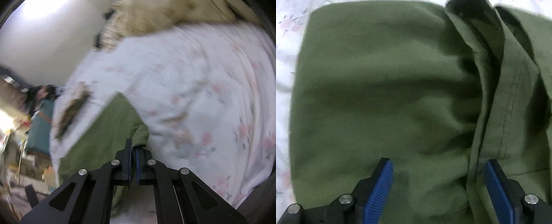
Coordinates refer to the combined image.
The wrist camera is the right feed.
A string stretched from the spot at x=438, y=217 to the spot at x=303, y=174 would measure 10.7 cm.
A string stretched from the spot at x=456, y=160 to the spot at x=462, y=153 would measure 0.7 cm.
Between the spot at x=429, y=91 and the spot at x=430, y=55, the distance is 2.5 cm.
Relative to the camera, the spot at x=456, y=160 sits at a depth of 12.8 cm.
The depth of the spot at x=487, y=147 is 11.7 cm.
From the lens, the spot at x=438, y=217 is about 11.9 cm away.
